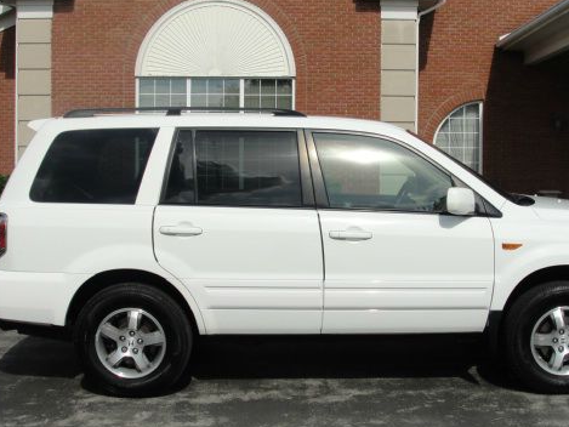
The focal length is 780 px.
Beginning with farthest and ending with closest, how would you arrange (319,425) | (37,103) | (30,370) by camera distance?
(37,103), (30,370), (319,425)

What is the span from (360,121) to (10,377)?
10.6 ft

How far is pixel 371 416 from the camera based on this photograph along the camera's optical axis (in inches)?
193

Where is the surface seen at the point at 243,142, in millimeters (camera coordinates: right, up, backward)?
(-284, 491, -5424)

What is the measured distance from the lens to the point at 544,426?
185 inches

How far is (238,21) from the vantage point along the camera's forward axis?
14.1 meters

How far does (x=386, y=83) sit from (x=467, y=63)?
3226 millimetres

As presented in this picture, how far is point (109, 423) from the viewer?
4849mm

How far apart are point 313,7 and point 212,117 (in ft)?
29.5

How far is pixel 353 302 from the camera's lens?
17.0 feet

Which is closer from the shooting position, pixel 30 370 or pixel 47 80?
pixel 30 370

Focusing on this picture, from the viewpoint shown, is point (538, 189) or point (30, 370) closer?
point (30, 370)

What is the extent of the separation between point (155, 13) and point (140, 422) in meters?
10.5

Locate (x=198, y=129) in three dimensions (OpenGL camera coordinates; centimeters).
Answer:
(-60, 59, -547)

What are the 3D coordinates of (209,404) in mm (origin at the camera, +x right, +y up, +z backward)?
(-498, -1269, -5224)

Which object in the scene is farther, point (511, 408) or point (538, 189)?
point (538, 189)

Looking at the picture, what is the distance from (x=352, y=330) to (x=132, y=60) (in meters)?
10.1

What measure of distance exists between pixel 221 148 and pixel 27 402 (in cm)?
215

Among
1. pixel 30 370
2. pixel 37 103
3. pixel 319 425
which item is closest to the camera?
pixel 319 425

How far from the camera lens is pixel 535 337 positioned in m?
5.26

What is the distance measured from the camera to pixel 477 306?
5.22 metres

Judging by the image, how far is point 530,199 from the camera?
5.72 meters

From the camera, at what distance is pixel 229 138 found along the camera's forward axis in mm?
5443
